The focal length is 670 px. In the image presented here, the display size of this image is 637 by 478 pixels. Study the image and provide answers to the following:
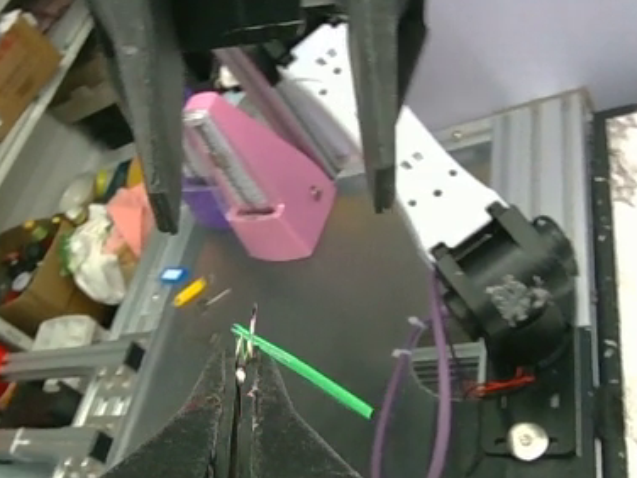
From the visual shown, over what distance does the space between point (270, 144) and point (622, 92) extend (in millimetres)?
363

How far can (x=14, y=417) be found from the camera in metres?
0.852

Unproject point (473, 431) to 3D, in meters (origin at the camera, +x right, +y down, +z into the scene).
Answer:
(0.123, 0.154, 0.531)

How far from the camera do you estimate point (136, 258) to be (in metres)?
1.999

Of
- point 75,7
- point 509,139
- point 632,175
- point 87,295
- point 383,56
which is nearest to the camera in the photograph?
point 383,56

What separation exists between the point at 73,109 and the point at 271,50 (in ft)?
7.813

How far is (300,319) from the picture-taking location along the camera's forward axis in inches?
27.80

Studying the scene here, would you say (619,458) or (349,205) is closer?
(619,458)

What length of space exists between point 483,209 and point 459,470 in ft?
0.680

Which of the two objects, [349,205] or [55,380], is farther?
[55,380]

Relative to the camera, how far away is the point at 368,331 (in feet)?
2.133

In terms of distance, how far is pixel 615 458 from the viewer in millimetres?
470

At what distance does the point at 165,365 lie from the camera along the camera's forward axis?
0.768m

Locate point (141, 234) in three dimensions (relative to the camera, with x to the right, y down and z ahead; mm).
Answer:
(-539, -12, 1997)

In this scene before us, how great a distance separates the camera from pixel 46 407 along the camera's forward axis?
0.828m

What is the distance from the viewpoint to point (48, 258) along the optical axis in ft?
6.548

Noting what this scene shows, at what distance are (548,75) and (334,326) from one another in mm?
336

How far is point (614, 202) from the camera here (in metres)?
0.605

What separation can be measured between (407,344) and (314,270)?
0.547 ft

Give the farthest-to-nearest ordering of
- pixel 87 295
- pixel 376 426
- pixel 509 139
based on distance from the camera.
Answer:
pixel 87 295
pixel 509 139
pixel 376 426

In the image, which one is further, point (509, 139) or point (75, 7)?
point (75, 7)

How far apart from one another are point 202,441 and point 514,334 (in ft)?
1.445

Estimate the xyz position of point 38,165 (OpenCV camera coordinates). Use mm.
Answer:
(-1105, -290, 2565)
